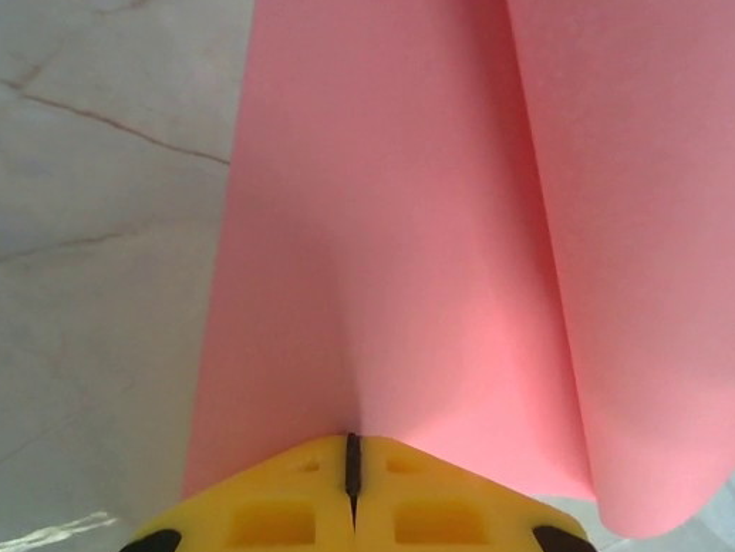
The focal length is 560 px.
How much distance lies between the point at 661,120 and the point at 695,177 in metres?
0.016

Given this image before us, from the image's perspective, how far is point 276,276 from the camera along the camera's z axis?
0.075m

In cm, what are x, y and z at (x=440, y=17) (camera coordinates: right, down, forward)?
(0.9, -3.3, 7.1)

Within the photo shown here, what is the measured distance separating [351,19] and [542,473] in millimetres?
98

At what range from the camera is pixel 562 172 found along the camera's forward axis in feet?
0.293

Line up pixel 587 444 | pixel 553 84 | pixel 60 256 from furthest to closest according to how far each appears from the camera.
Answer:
pixel 587 444, pixel 553 84, pixel 60 256

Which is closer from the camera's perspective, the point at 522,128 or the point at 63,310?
the point at 63,310

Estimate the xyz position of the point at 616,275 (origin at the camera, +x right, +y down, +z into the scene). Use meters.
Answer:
(0.045, 0.000, 0.102)

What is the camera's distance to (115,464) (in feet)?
0.243

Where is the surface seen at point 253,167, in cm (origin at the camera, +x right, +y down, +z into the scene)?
(-1.4, -1.3, 6.6)

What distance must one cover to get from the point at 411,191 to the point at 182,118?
0.034 metres

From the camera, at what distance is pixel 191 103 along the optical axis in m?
0.059

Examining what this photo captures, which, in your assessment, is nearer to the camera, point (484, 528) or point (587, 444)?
point (484, 528)

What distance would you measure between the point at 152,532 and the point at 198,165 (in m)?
0.042

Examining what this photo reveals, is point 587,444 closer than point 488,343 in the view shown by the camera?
No

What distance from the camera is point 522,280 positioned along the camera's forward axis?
0.315 feet

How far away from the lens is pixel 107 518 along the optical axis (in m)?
0.077

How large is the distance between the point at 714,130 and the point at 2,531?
0.416 ft

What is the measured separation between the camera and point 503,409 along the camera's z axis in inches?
4.17

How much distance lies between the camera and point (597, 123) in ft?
0.289

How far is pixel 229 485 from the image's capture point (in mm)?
73

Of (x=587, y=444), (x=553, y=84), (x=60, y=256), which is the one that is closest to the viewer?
(x=60, y=256)

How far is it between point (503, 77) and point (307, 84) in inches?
1.19
